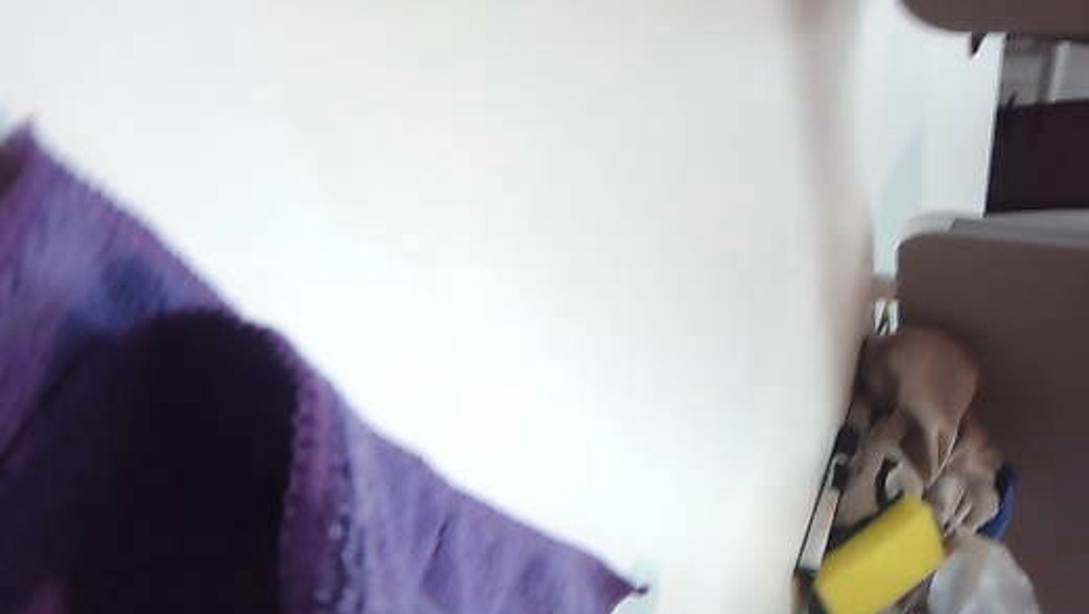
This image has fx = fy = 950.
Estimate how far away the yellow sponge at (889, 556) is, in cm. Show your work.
Real size ≈ 11.0 cm
Edge pixels: (825, 608), (934, 520)
Apparent size = √((934 - 825)² + (608 - 520)²) = 140 px
Depth = focal length × real size / apparent size = 950 × 11.0 / 140 = 74.6 cm
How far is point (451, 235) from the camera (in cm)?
21.9
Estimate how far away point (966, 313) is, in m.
0.767
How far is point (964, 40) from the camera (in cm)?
98.2
